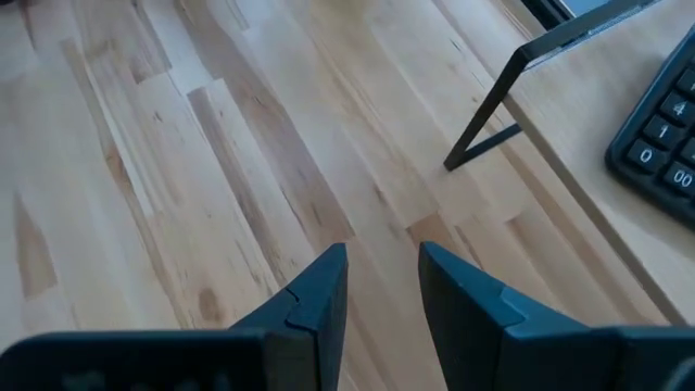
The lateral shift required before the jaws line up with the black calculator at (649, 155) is 6.2 inches right.
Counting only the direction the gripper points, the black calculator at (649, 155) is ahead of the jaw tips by 3.9 inches.
